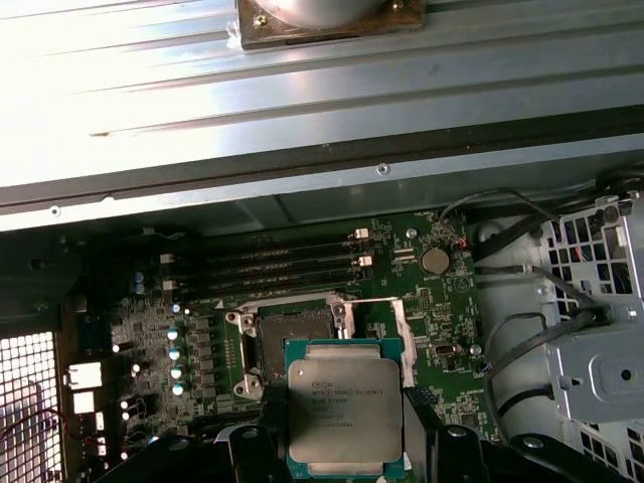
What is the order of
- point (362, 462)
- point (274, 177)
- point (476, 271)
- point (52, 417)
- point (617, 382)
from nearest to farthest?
1. point (362, 462)
2. point (274, 177)
3. point (617, 382)
4. point (52, 417)
5. point (476, 271)

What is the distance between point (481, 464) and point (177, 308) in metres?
0.258

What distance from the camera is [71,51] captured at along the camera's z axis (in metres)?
0.333

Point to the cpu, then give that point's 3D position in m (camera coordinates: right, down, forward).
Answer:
(344,415), at (0.008, 0.062, 0.145)

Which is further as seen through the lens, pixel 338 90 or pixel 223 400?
pixel 338 90

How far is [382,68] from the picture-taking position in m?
0.323

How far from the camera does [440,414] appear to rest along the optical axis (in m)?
0.297

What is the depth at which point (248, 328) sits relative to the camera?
30.1 cm

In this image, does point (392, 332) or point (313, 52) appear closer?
point (392, 332)

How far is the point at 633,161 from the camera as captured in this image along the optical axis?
0.239 metres

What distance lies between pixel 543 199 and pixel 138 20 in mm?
358

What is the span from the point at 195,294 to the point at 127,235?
0.067m

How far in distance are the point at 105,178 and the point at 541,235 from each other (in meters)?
0.308

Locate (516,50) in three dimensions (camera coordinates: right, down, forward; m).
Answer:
(0.158, -0.159, 0.319)

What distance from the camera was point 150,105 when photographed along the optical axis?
32.7cm

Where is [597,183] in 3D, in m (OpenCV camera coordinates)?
(0.187, -0.043, 0.267)

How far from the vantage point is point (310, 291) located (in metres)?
0.306

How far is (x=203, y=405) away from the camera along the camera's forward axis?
301 millimetres
